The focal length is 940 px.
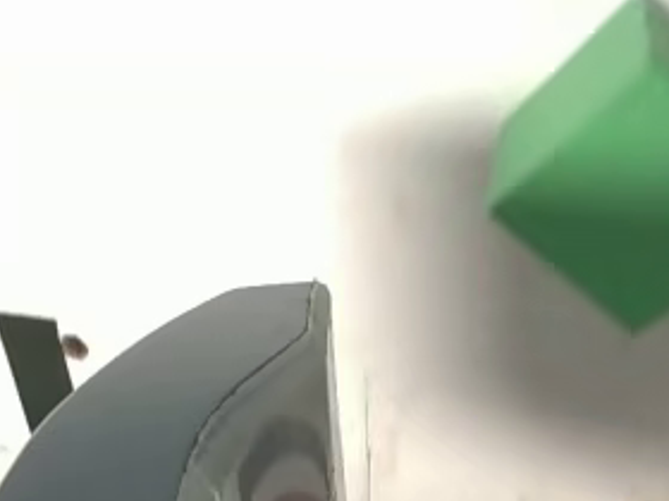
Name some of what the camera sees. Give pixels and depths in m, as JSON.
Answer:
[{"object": "green cube", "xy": [648, 163], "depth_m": 0.165}]

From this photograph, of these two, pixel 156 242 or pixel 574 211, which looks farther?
pixel 156 242

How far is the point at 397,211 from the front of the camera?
0.226 metres

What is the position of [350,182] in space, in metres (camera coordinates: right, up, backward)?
(0.004, 0.016, -0.225)

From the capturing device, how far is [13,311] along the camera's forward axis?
0.269 metres

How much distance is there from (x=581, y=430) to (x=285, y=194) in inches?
3.99

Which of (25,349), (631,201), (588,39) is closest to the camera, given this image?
(631,201)

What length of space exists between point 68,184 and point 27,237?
2.3 cm

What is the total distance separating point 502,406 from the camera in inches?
9.83

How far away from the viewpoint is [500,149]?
7.76 inches

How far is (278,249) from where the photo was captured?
23.9cm

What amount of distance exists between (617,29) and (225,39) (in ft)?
0.273

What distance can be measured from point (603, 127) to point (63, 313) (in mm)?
165

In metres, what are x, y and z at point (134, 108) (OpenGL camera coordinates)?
(-0.047, 0.033, -0.227)

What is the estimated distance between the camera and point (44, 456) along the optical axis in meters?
0.087

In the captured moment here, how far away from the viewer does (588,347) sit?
9.22 inches

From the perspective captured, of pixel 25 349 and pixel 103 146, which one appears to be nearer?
pixel 103 146

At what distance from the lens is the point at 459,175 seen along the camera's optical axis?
218 millimetres
